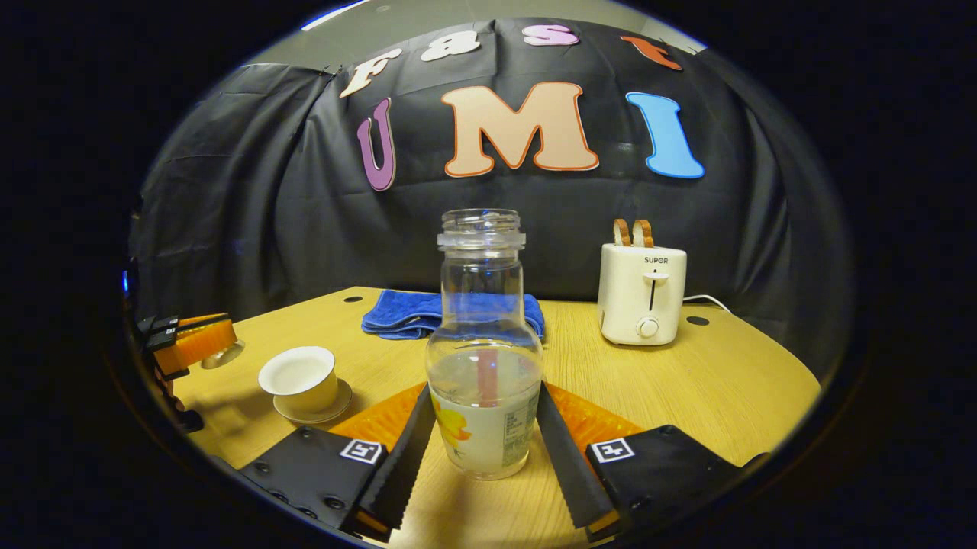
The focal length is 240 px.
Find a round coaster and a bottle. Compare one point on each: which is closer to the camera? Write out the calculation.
Round coaster: at (344, 397), depth: about 18.2 cm
Bottle: at (483, 345), depth: about 10.2 cm
Compare the depths: 10.2 < 18.2
Closer: bottle
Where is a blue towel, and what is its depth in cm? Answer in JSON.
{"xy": [405, 315], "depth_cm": 39.4}
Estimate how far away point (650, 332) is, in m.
0.284
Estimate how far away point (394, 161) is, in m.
0.512
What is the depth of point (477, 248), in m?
0.098
